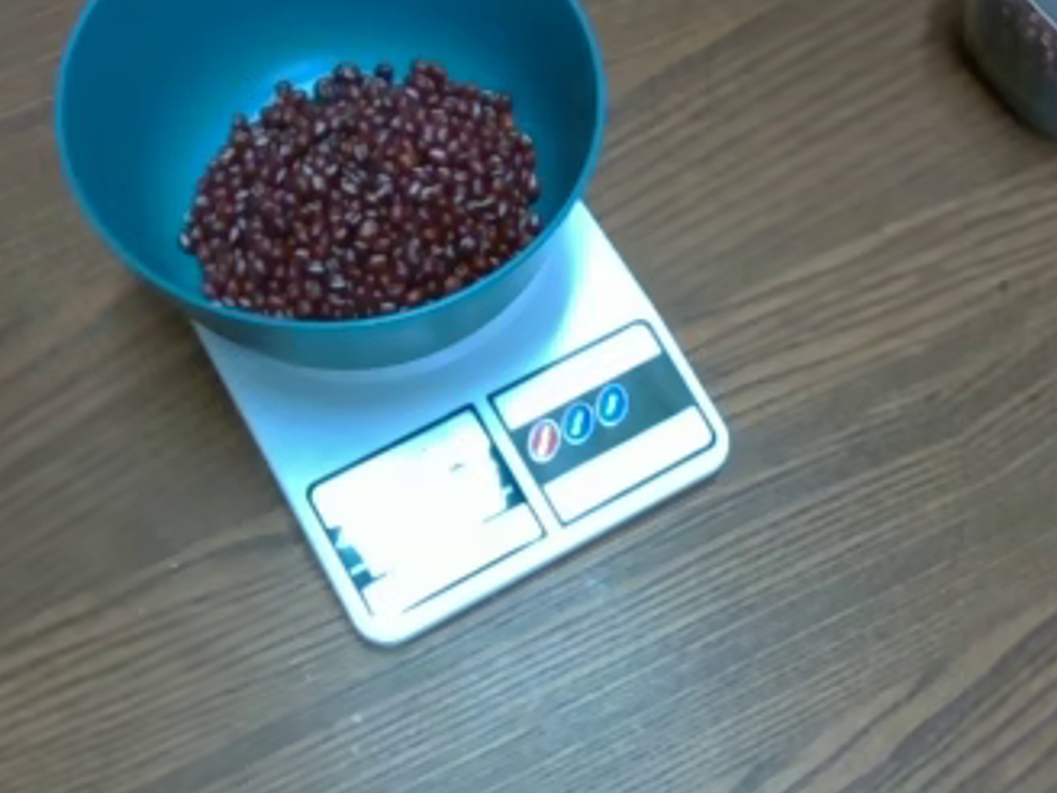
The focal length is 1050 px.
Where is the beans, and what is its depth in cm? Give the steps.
Pixel: (362, 182)
Edges: (196, 198), (537, 183)
Size in the image = sqrt((537 - 196)**2 + (198 - 183)**2) = 341 px
Physical size ~ 12.1 cm
Distance = focal length * physical size / size in the image = 1050 * 12.1 / 341 = 37.3 cm
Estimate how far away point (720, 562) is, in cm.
38.7
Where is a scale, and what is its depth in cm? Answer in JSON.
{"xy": [452, 501], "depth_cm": 37.0}
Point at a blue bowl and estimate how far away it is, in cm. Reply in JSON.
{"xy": [133, 133], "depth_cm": 34.5}
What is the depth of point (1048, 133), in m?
0.447
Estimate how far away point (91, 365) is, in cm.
40.0
